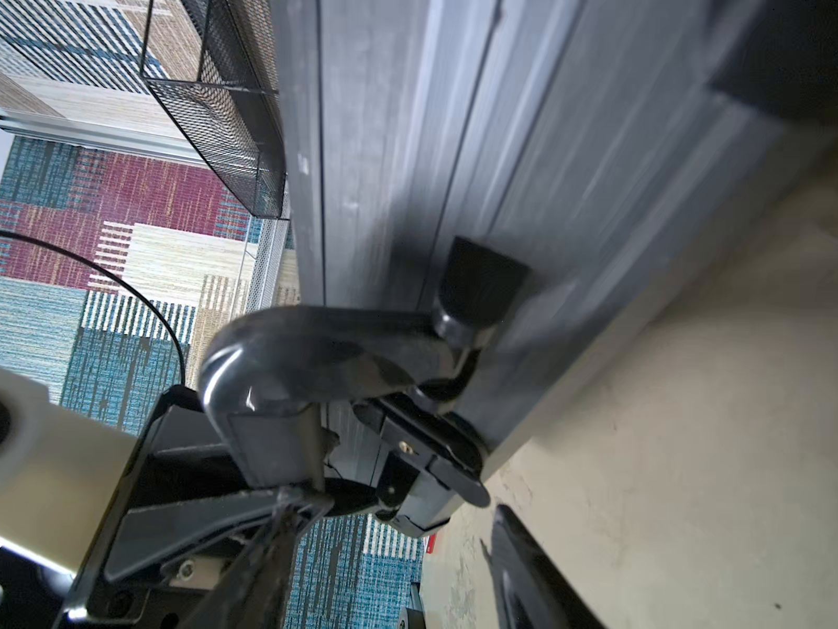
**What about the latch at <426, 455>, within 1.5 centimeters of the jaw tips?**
no

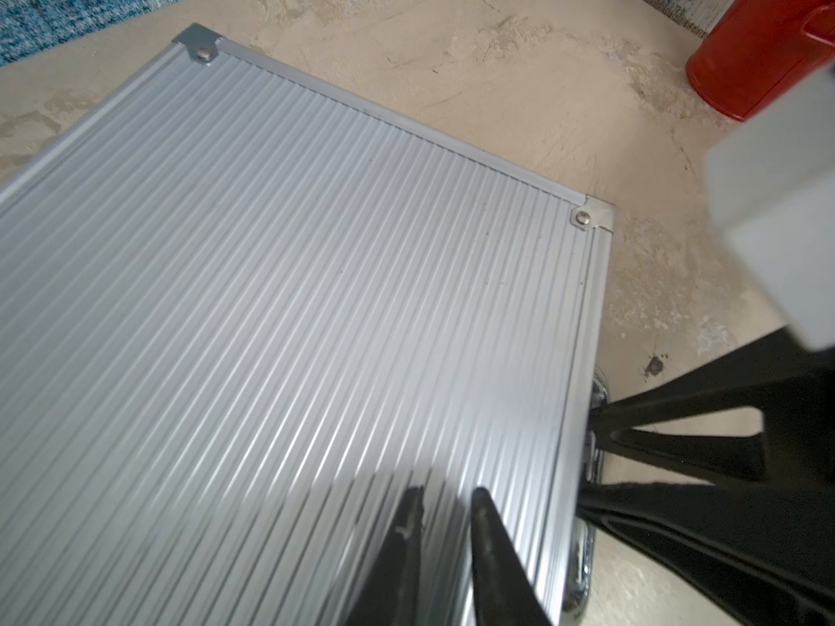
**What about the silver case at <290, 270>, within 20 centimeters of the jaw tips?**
yes

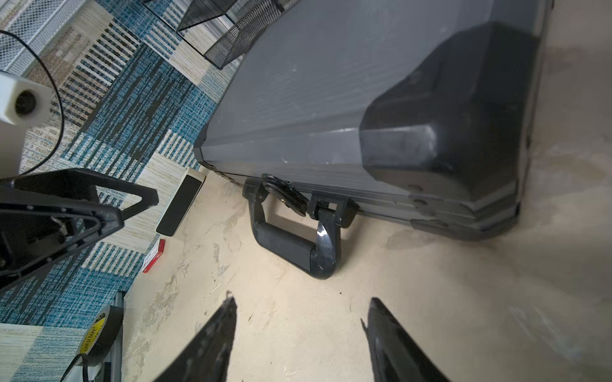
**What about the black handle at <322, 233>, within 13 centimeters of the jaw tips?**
yes

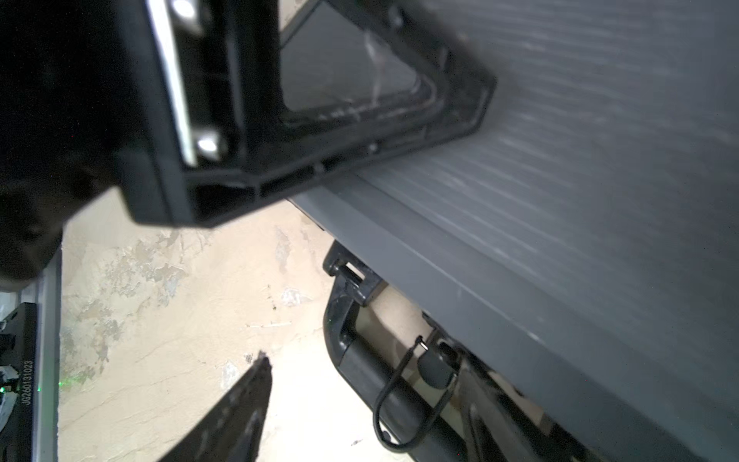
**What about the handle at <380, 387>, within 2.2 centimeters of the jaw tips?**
no

